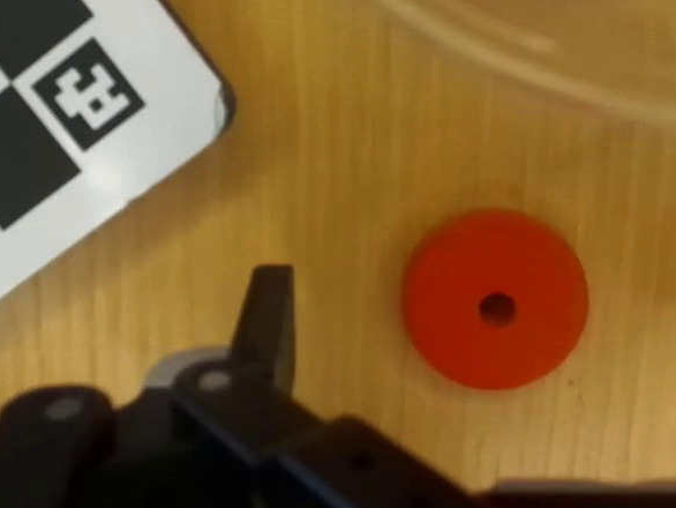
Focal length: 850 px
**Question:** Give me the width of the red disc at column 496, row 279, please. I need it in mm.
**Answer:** Approximately 36 mm

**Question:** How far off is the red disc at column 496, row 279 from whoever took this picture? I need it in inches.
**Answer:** Approximately 6.6 in

